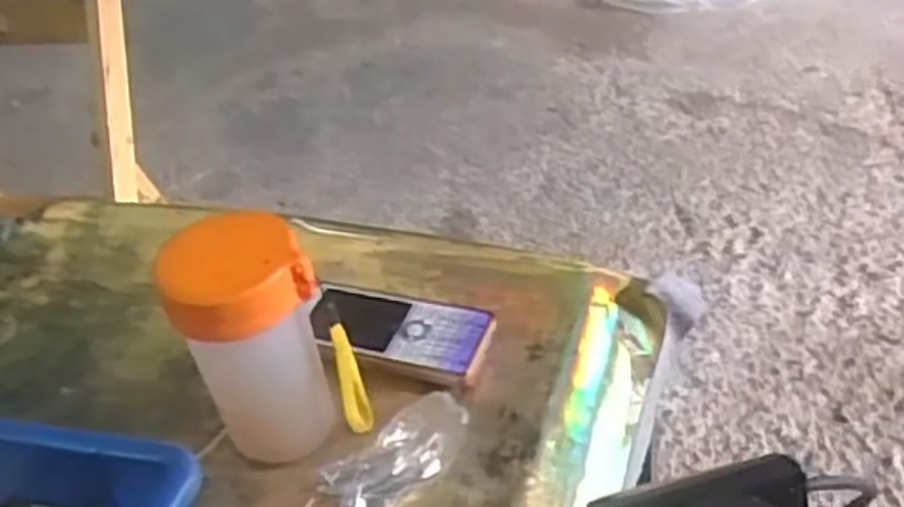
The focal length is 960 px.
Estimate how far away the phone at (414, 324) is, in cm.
58.4
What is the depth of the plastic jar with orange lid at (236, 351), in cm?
49.9
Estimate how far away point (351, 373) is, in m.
0.503
